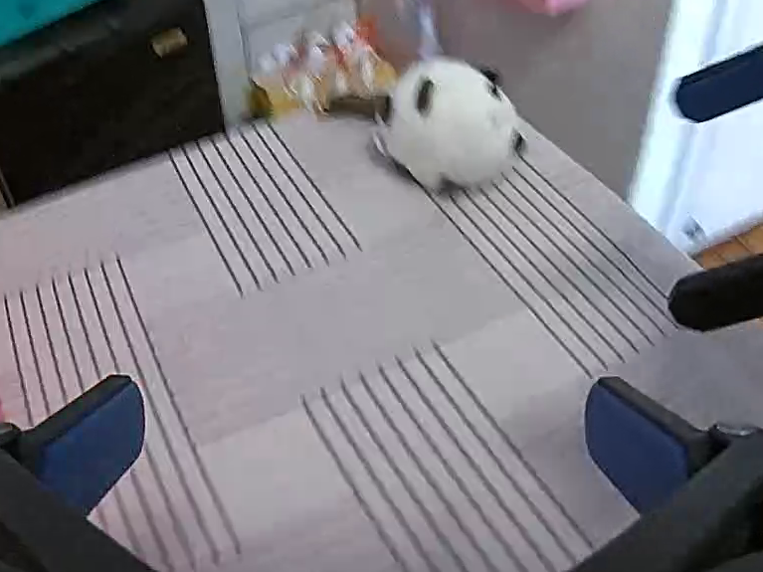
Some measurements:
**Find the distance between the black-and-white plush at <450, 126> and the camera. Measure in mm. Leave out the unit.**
394

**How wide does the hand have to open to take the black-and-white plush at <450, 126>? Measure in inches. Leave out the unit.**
3.1

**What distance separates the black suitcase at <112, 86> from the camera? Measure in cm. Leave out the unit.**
91.5

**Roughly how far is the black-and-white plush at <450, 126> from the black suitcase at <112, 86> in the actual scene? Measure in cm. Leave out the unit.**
64.7

